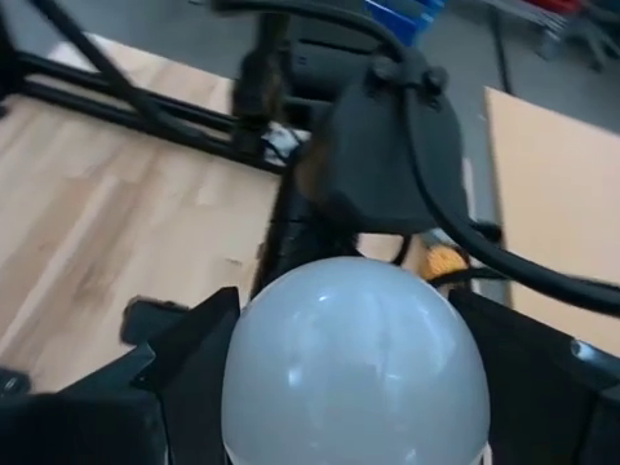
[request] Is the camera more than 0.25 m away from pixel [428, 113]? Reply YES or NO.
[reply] NO
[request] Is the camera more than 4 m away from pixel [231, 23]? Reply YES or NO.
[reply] NO
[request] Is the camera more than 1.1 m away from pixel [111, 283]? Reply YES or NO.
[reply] NO
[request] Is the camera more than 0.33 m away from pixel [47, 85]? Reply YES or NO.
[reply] YES
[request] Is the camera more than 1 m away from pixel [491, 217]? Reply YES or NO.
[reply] NO
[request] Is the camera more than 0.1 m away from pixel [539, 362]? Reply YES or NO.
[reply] NO
